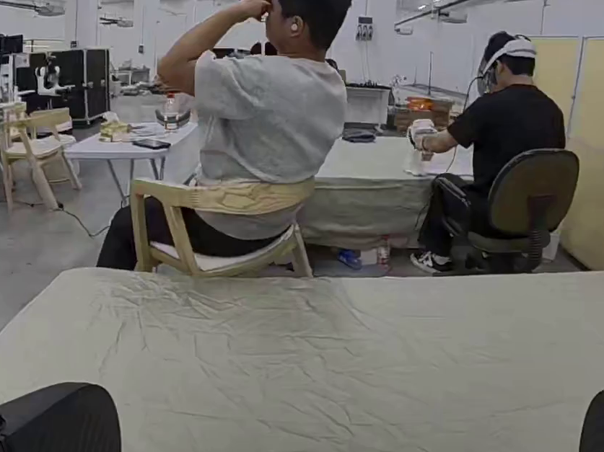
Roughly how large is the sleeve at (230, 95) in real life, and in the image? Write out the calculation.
Actual span ~ 15.2 cm
Edges: (228, 119), (235, 57)
Span in pixels = sqrt((235 - 228)**2 + (119 - 57)**2) = 62 px
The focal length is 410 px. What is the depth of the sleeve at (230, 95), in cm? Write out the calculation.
Depth = focal length * actual span / span in pixels = 410 * 15.2 / 62 = 100.5 cm
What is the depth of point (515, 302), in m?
0.98
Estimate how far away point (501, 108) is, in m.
1.52
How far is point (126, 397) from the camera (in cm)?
57.5
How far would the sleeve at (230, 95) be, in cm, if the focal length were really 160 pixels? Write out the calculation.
Depth = focal length * actual span / span in pixels = 160 * 15.2 / 62 = 39.2 cm
